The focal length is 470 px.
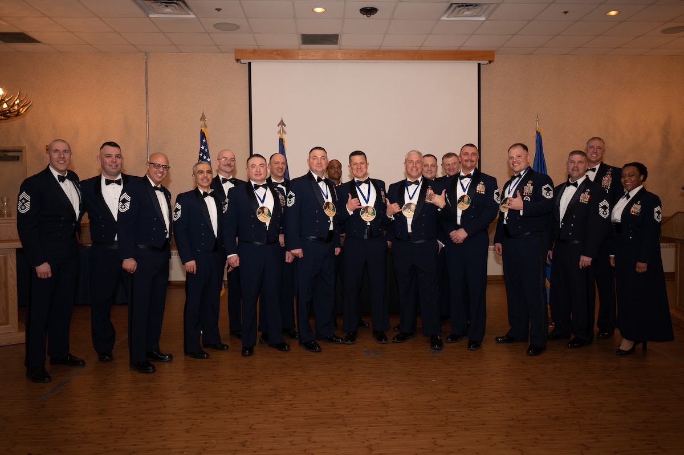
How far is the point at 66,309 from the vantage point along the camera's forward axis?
391cm

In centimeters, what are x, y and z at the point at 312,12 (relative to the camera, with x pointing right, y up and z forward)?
(-41, 292, 632)

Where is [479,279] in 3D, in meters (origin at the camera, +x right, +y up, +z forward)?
(1.26, -0.47, 4.29)

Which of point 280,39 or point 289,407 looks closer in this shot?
point 289,407

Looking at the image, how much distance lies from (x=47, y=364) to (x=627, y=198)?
5428 mm

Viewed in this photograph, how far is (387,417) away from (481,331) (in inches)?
66.5

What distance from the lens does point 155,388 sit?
3471 mm

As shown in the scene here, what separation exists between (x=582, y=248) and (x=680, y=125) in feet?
19.9

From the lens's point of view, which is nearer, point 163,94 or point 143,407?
point 143,407

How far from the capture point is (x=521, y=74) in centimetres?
827

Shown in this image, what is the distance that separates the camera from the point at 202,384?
355 centimetres

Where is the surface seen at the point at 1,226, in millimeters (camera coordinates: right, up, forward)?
(-4282, 11, 5867)

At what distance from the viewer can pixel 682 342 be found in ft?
14.7

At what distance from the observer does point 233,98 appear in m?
8.05

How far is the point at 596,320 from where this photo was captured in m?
5.43

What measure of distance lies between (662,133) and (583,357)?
20.8 feet

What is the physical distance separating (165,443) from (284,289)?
2.18 metres

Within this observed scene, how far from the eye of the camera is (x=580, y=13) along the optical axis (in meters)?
6.45

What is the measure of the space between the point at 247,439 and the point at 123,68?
7291 mm

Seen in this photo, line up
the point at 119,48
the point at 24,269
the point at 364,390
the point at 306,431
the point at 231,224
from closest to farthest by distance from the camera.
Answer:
the point at 306,431 → the point at 364,390 → the point at 231,224 → the point at 24,269 → the point at 119,48

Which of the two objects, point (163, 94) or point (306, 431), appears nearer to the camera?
point (306, 431)

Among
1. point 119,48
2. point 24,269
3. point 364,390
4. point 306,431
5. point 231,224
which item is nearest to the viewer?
point 306,431

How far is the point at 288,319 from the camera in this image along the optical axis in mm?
4812
